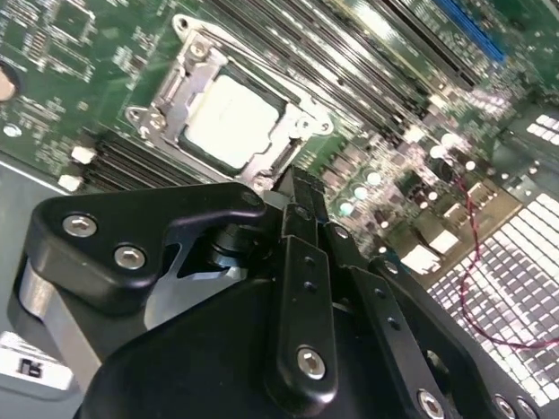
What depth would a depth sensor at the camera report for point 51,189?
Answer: Around 21.2 centimeters.
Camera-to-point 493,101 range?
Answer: Around 21.5 centimeters.
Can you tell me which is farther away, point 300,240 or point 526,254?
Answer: Point 526,254.
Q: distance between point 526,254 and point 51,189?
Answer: Around 27.8 centimeters.
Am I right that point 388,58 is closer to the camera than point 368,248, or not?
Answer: Yes.
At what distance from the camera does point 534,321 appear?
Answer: Around 17.8 centimeters.
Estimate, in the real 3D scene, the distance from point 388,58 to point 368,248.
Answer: Around 13.3 centimeters.
